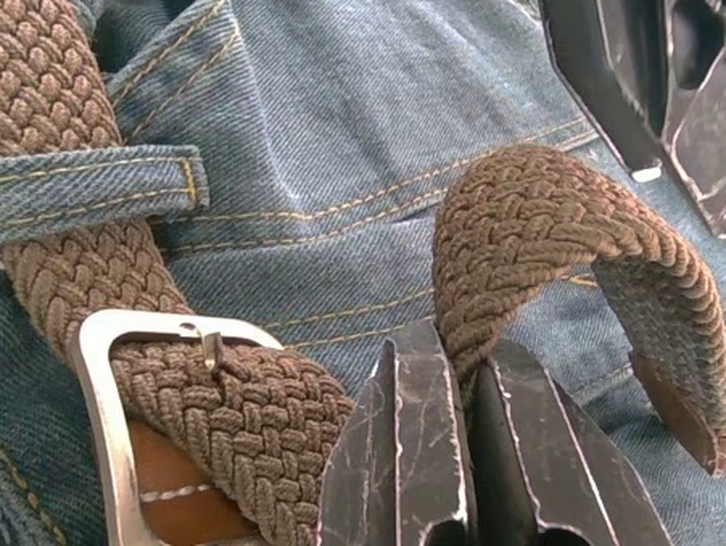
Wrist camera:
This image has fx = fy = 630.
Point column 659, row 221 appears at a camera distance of 86 mm.
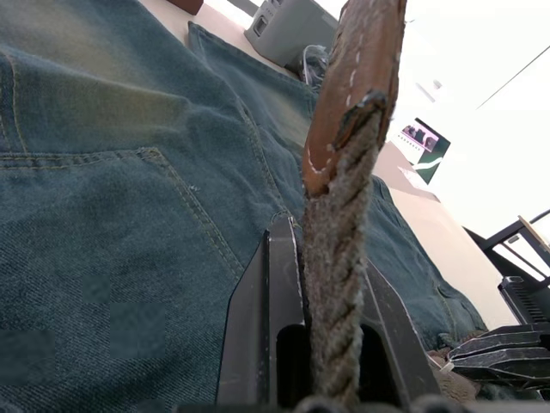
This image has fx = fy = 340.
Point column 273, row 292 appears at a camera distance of 65 mm.
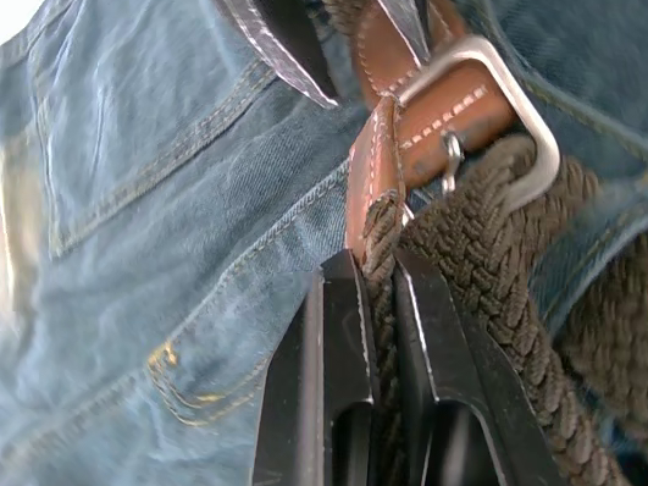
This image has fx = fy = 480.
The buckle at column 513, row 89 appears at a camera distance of 112 mm.
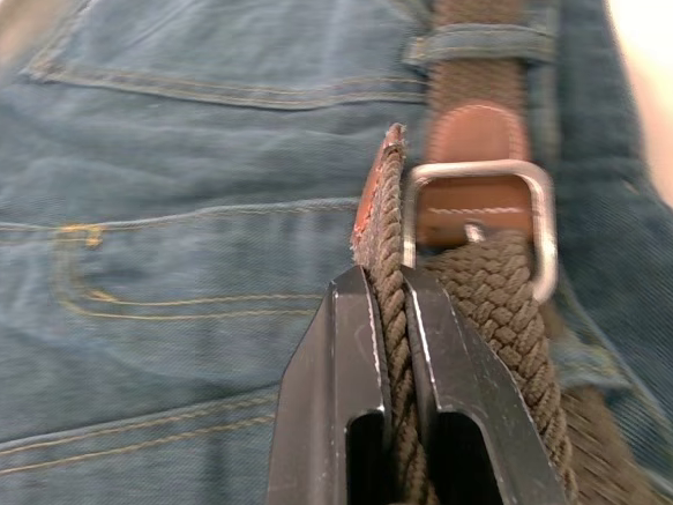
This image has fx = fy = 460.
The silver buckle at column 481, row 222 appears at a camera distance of 111 mm.
